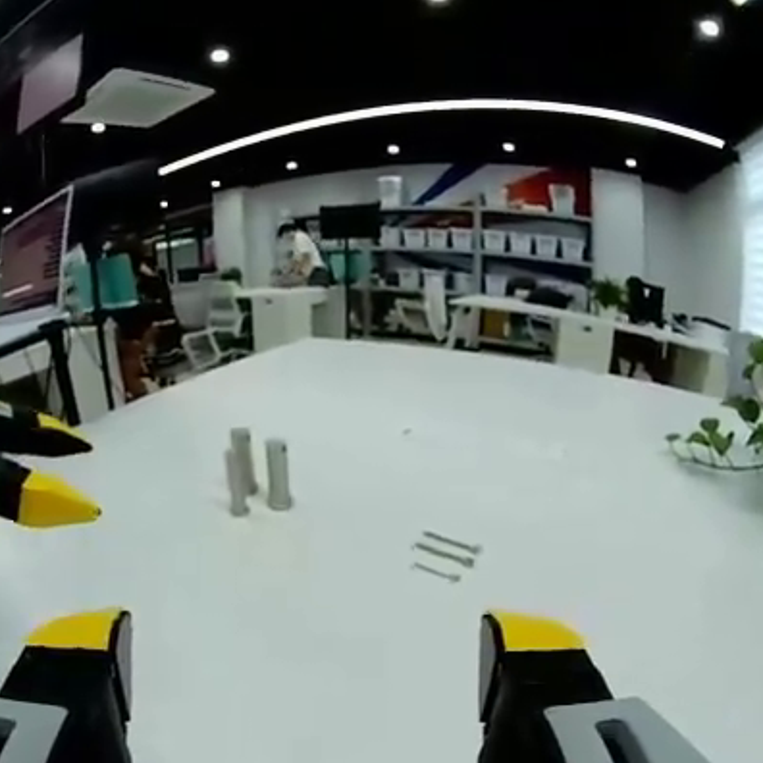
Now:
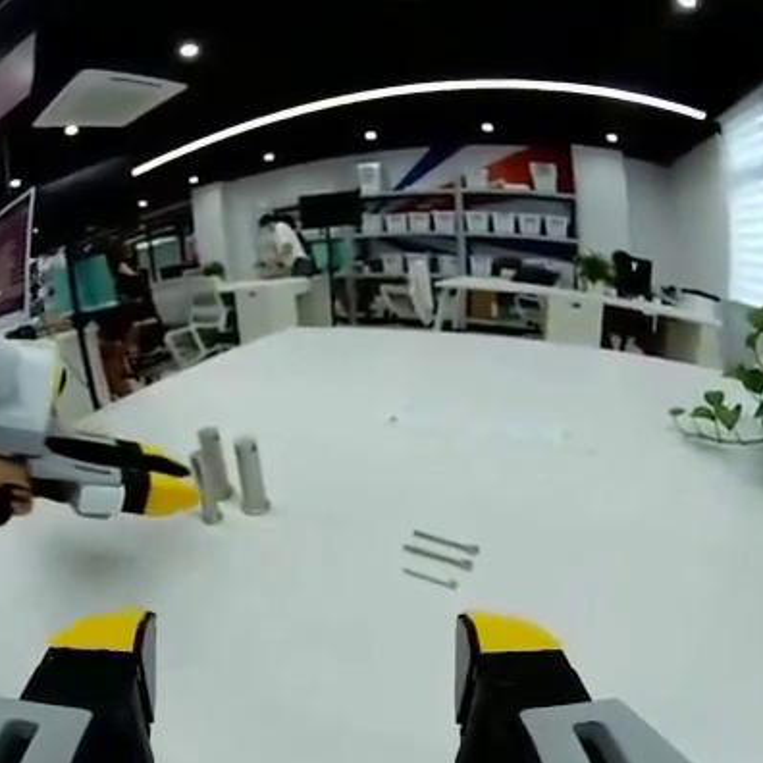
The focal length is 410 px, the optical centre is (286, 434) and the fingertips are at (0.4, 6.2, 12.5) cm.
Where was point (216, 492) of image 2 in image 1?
[244, 488]
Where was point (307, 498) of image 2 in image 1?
[326, 498]
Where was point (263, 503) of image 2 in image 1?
[287, 500]
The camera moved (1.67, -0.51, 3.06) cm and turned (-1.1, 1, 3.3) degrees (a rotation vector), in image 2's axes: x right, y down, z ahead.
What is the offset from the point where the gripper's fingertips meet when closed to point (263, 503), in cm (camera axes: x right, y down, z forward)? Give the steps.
In image 1: (287, 500)
Lens distortion: small
With the camera's turn undone = (287, 500) rotated by (1.1, -1, -3.3) degrees = (283, 492)
Disparity in x = 283 - 263 = 20 px
Pixels from centre = 283 - 286 = -3 px
Depth = (focal length × move right - pixels from centre × move ahead) / disparity = (410 × 1.67 - (-3) × 3.06) / 20 = (684.7 - (-9.18)) / 20 = 693.88 / 20 = 34.7 cm
Right of the camera = (x - centre x) × depth / focal length = (263 - 286) × 34.7 / 410 = -1.9 cm
Down from the camera = (y - centre y) × depth / focal length = (503 - 434) × 34.7 / 410 = 5.8 cm
Offset = (right, down, depth) - fingertips = (-1.9, 5.8, 34.7) - (0.4, 6.2, 12.5) = (-2.3, -0.4, 22.2) cm
Between the fingers? no
